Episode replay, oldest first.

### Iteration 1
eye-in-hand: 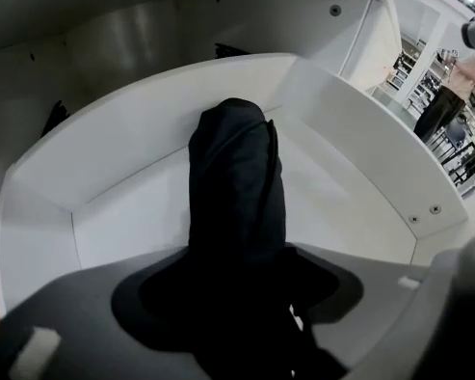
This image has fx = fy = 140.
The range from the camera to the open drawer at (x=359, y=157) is 6 in.

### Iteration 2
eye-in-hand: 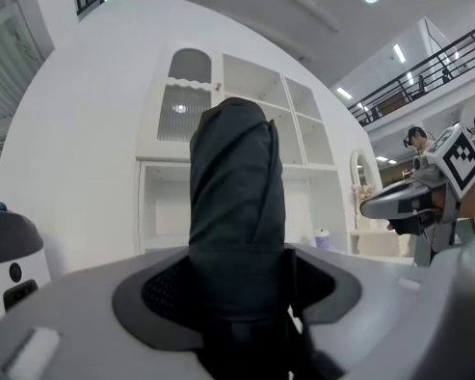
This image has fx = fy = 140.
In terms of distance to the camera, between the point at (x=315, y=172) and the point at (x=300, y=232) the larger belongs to the point at (x=300, y=232).
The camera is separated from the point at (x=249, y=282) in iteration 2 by 4 in.
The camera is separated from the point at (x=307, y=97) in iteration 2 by 35 in.
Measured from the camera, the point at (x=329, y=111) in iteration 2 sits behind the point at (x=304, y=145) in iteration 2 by 17 in.
